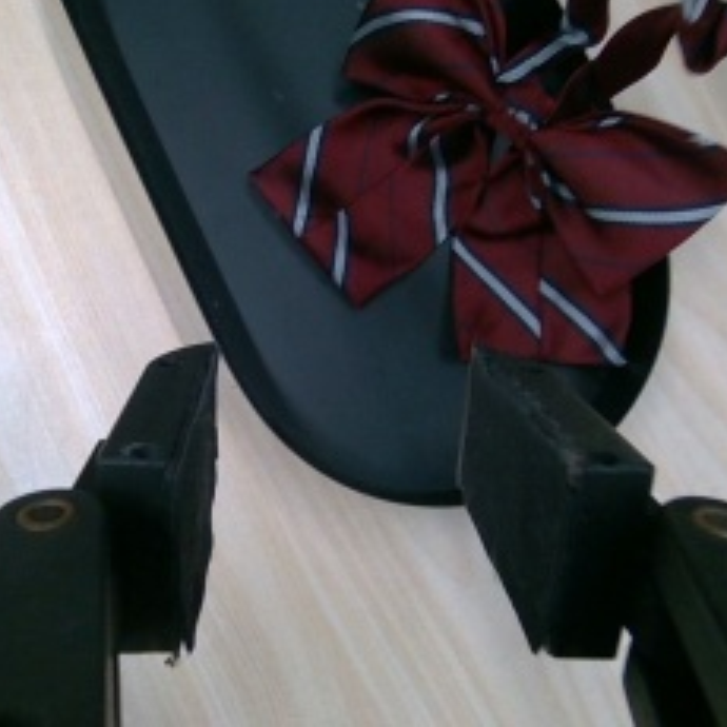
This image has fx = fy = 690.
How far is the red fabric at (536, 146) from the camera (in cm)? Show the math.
True size ≈ 12.6 cm
Edges: (359, 30), (681, 241)
Apparent size = √((681 - 359)² + (241 - 30)²) = 385 px
Depth = focal length · true size / apparent size = 690 · 12.6 / 385 = 22.6 cm
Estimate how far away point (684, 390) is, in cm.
25.9
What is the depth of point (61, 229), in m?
0.256
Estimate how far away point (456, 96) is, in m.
0.225
